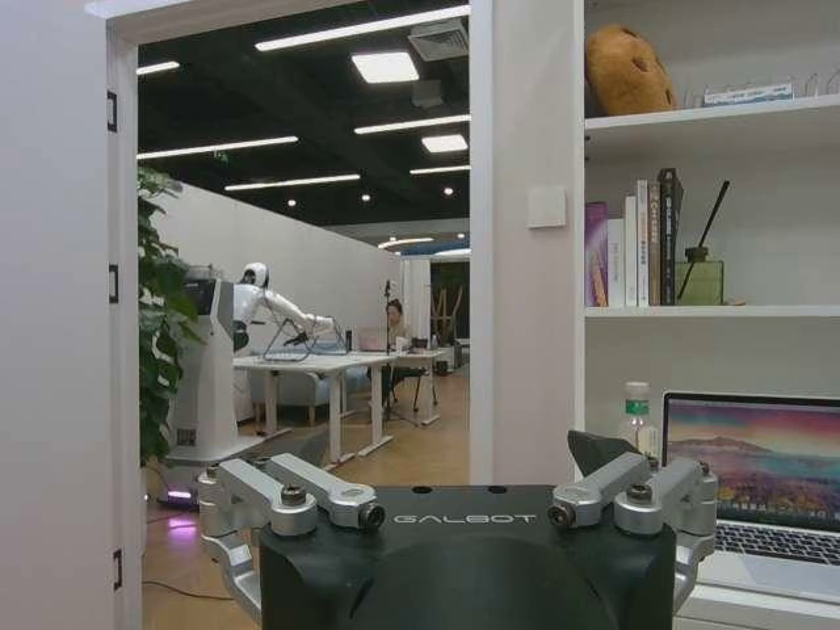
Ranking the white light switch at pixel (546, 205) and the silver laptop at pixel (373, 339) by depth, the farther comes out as the silver laptop.
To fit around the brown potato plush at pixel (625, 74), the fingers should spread 5.1 in.
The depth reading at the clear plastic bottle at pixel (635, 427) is 36.6 in.
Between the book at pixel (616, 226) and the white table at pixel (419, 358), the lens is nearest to the book.
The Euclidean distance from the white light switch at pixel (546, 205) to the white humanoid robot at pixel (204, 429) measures 92.0 in.
